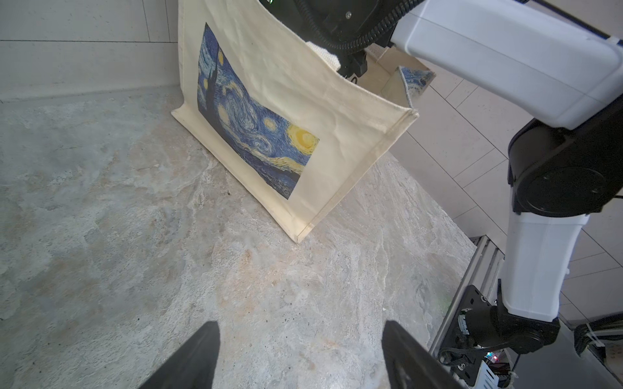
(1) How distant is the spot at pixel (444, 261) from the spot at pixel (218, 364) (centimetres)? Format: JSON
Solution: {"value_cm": 51.3}
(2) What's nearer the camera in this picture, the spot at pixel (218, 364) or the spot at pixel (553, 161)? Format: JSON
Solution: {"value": "spot at pixel (553, 161)"}
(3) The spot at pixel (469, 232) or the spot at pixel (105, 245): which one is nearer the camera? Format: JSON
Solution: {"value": "spot at pixel (105, 245)"}
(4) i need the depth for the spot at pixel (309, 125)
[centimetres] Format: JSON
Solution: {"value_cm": 25.2}
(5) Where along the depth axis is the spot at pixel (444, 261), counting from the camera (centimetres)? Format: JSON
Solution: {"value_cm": 52.0}
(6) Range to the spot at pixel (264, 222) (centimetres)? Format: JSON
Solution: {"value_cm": 39.5}
